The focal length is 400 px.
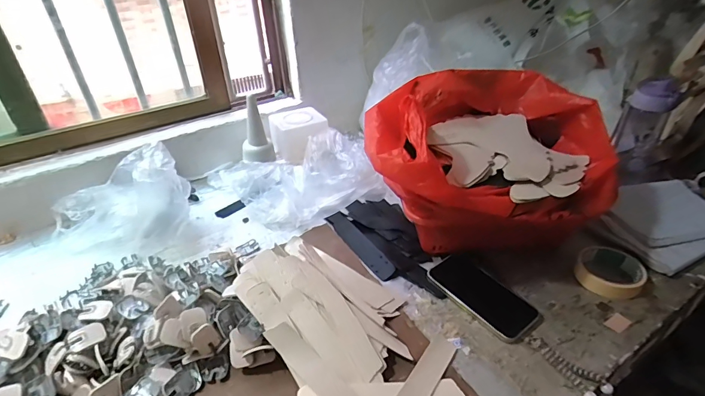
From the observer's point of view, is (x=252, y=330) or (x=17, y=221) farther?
(x=17, y=221)

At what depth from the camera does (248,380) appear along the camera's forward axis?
1.671 feet

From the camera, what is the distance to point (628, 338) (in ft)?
1.772

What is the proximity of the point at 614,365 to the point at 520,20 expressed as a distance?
868mm

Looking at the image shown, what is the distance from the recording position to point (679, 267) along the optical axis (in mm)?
633

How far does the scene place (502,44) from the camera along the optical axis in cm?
103.7

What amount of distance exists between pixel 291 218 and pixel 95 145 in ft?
1.470

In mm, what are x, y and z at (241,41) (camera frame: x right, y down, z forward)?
(-285, -402, 1029)

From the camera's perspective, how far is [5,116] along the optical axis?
76.4 cm

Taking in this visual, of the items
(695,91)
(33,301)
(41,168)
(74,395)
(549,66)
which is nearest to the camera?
(74,395)

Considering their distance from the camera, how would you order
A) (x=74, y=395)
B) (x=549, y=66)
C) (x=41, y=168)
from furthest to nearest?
(x=549, y=66) → (x=41, y=168) → (x=74, y=395)

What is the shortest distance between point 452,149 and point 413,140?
152mm

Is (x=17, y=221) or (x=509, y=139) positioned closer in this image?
(x=509, y=139)

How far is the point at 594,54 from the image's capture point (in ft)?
3.606

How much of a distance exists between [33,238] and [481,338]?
825 mm

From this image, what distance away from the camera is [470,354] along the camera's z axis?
52.8 centimetres

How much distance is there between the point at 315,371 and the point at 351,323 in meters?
0.073

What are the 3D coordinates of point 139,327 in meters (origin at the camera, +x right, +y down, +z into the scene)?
(-0.283, 0.172, 0.533)

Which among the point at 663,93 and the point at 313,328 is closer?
the point at 313,328

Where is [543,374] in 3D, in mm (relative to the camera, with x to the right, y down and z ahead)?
(238, 221, 501)

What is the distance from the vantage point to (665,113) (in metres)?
0.767

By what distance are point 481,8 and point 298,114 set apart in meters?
0.588

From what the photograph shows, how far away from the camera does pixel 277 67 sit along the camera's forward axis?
1014 mm
